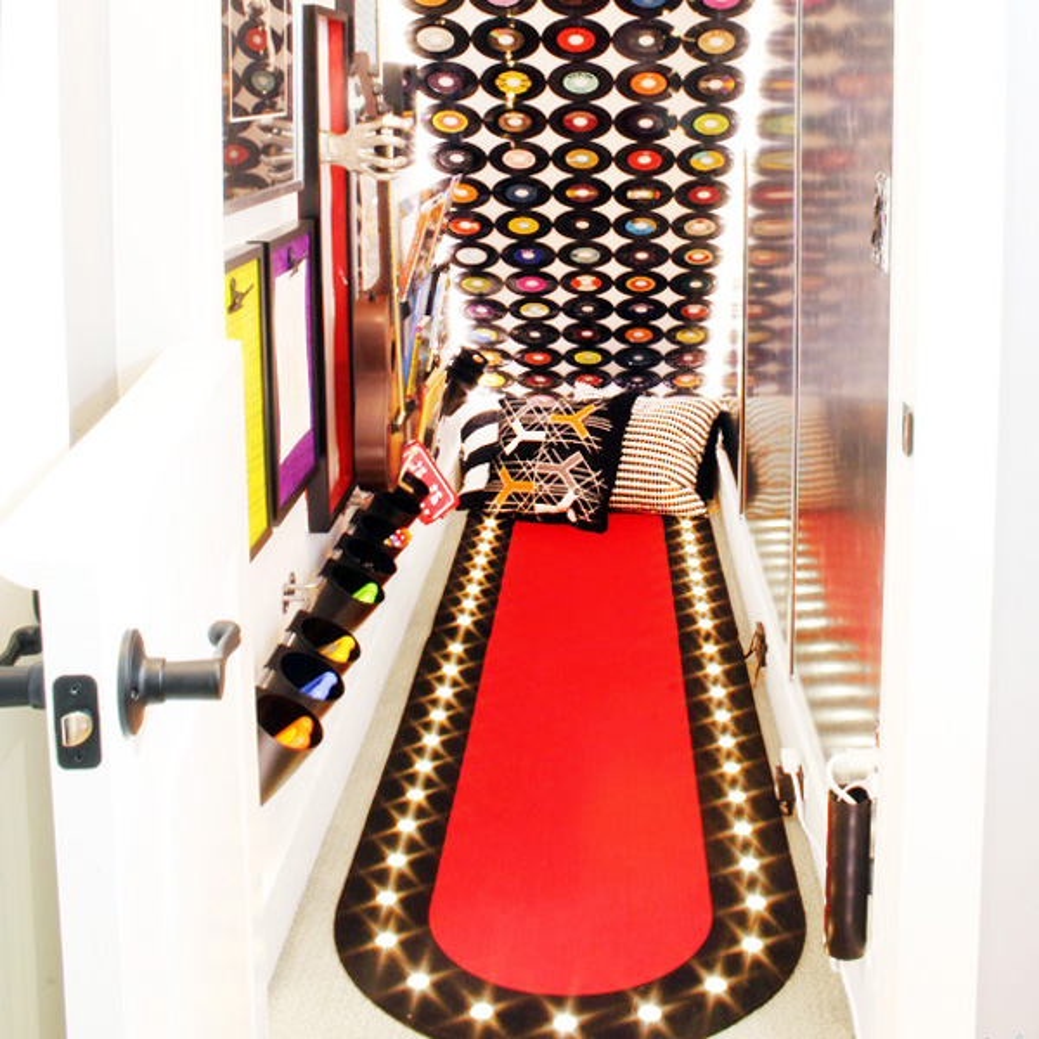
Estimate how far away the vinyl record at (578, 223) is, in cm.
405.9
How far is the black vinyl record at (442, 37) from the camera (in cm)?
379.9
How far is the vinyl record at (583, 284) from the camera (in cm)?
415.6
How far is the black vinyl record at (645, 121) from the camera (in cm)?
388.9
